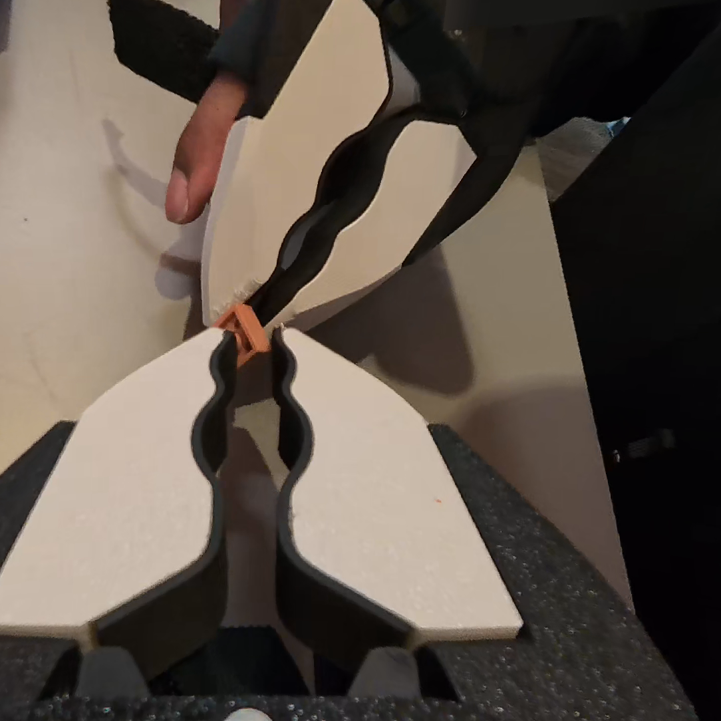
How far does the spot at (214, 646) lie from the point of view of this shot? -> 14.4 centimetres
How far does the spot at (241, 692) lie from the point of view of this shot? -> 14.3 centimetres
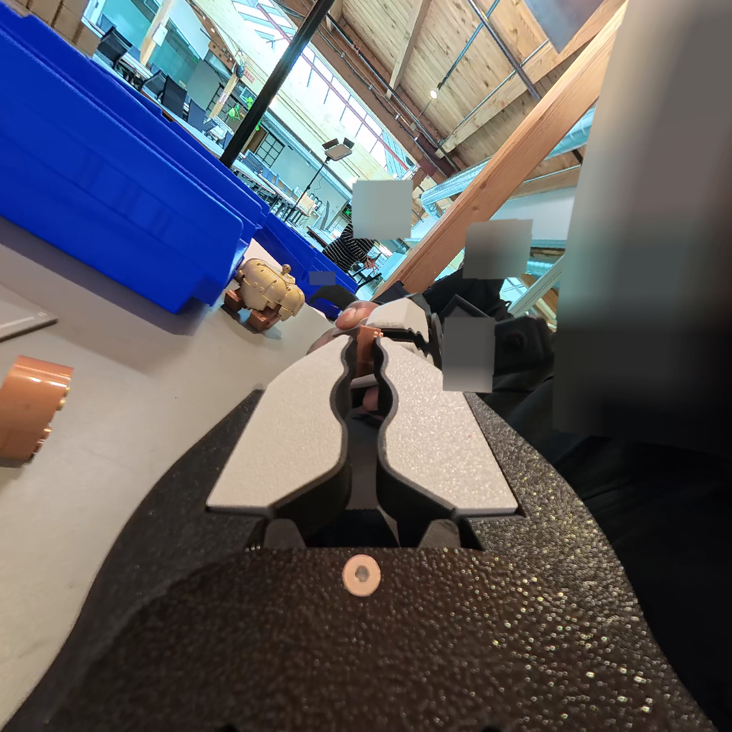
How far does the glossy copper-brown cylinder at (29, 404) lie from the point of view of this shot? -> 11.1 centimetres
How far does the blue plastic bins at (119, 206) lie from the point of view of this shot? -> 21.4 centimetres
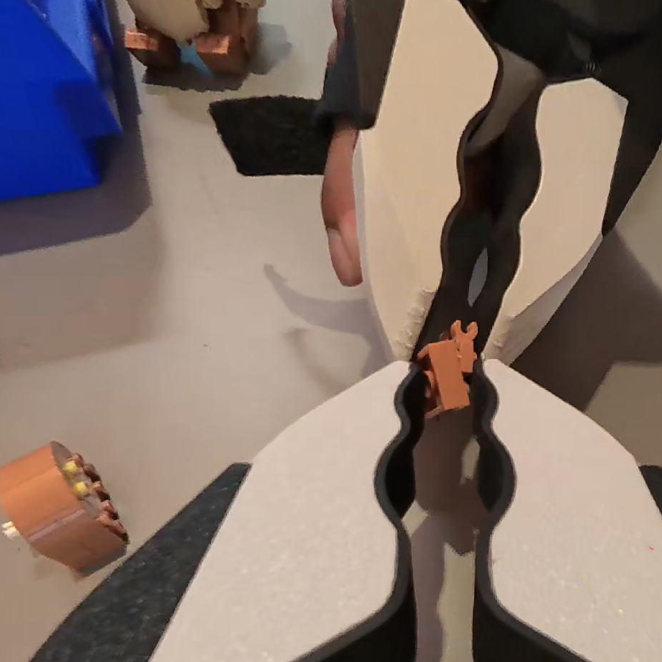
How far does the grey table at (219, 324) lie from the point of view of this shot? -> 24.6 centimetres
How far does the brown round brick assembly at (59, 518) lie from the point of view of this shot? -> 17.4 centimetres
